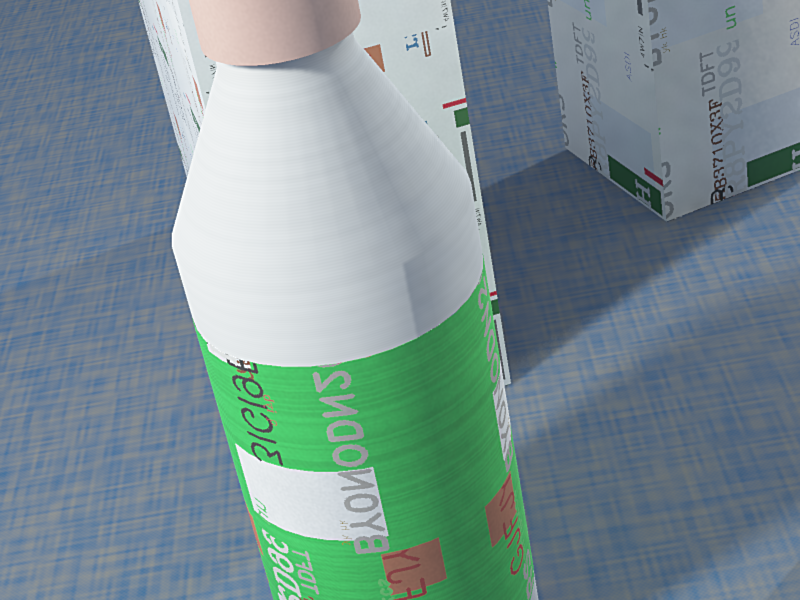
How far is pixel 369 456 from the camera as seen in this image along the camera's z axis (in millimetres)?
296

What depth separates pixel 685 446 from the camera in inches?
15.87

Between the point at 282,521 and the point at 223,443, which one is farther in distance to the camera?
the point at 223,443

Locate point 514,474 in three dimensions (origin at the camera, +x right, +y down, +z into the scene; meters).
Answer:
(0.025, 0.038, 0.329)

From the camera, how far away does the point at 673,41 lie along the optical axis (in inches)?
18.44

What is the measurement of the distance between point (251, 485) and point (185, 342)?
0.18 m

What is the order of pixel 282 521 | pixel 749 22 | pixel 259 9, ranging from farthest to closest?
pixel 749 22 → pixel 282 521 → pixel 259 9

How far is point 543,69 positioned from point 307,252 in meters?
0.36

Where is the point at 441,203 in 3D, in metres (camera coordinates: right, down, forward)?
(0.008, -0.018, 0.285)

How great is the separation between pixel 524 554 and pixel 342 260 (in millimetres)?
97

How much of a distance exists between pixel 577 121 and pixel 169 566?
0.23m

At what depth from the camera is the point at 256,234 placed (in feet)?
0.91

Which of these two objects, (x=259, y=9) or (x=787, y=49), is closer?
(x=259, y=9)

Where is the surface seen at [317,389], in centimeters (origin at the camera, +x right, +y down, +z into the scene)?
(-1.6, 1.7, 28.7)

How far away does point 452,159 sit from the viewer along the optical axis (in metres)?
0.30

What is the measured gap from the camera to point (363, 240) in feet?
0.90

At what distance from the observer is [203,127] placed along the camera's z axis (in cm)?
28.6

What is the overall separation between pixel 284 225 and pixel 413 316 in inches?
1.19

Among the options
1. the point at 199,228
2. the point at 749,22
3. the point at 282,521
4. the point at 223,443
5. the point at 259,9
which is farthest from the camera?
the point at 749,22

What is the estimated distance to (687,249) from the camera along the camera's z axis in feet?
1.59

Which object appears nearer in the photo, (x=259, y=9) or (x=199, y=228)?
(x=259, y=9)

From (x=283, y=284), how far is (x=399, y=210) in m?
0.03

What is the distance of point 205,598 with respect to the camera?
385 mm
